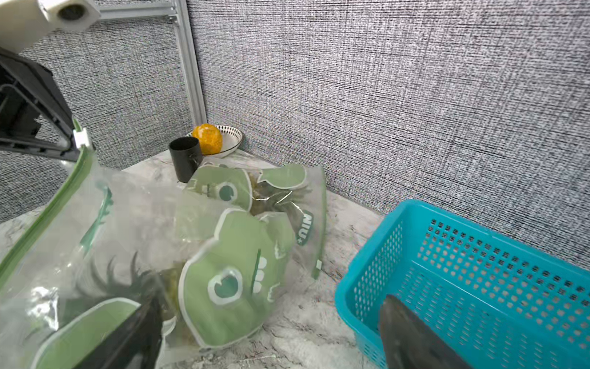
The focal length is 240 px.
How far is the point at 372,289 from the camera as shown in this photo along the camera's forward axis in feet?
1.292

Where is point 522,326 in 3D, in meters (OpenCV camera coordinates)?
(0.331, 0.194, 0.403)

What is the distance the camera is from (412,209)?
0.453 metres

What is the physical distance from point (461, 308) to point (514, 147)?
255mm

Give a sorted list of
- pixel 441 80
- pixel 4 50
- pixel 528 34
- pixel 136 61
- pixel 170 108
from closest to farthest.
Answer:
1. pixel 4 50
2. pixel 528 34
3. pixel 441 80
4. pixel 136 61
5. pixel 170 108

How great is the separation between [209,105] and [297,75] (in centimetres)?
43.7

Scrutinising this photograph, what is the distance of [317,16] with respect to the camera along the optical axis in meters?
0.517

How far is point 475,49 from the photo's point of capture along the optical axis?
0.400 metres

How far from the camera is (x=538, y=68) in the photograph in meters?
0.373

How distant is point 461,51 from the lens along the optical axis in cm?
41.1

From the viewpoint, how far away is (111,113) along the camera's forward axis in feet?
2.271

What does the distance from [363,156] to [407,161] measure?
96mm

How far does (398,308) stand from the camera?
0.314 ft

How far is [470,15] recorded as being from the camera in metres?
0.386

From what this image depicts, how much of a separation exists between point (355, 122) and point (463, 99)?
202mm

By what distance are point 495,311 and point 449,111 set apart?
30.9 cm

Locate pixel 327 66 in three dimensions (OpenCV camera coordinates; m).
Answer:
(0.071, -0.253, 0.556)

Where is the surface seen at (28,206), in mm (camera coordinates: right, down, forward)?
(-734, 58, 604)

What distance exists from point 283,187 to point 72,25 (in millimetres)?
385

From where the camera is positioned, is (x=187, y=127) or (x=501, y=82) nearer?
(x=501, y=82)

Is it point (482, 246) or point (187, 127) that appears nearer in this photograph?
point (482, 246)

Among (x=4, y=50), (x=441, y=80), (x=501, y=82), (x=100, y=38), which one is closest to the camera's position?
(x=4, y=50)

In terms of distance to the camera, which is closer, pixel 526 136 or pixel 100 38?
pixel 526 136
